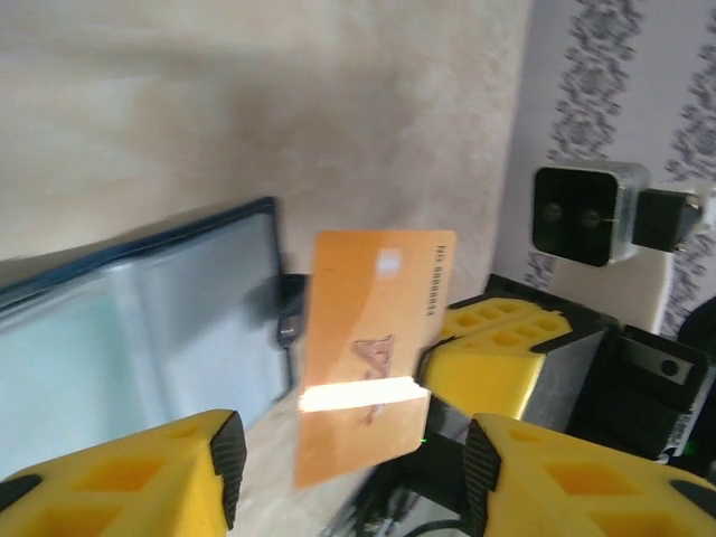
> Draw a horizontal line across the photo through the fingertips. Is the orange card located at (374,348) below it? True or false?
False.
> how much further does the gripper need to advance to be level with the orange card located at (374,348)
4.6 cm.
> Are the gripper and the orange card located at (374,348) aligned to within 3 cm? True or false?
True.
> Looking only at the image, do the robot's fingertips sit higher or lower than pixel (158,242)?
Lower.
